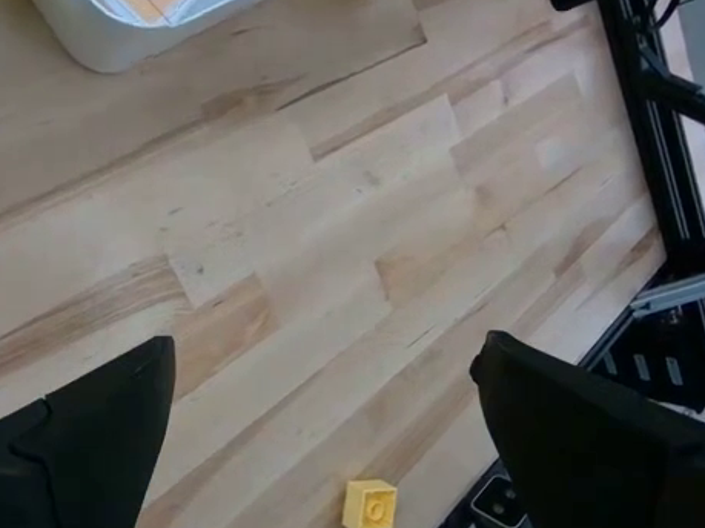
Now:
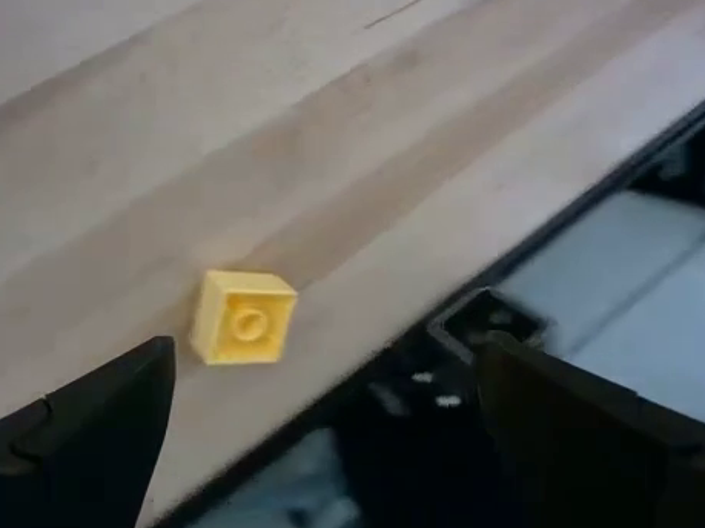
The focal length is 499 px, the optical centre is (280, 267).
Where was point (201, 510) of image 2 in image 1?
out of view
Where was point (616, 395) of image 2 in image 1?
on the gripper
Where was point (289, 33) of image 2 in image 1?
[376, 357]
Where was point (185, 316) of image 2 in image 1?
[336, 510]
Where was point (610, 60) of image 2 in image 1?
[534, 332]
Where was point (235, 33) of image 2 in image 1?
[354, 362]
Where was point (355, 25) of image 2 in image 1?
[403, 347]
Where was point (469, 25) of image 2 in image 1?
[455, 334]
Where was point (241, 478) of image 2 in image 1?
out of view
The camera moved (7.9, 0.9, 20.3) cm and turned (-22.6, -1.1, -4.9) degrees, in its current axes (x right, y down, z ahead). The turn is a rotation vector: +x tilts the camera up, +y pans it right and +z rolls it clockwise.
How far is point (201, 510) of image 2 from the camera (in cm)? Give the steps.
Same point in image 1: out of view, so can't triangulate
Depth ≈ 25.2 cm
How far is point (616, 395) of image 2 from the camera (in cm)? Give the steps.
Same point in image 1: it moves with the camera, so can't triangulate
Depth ≈ 7.5 cm
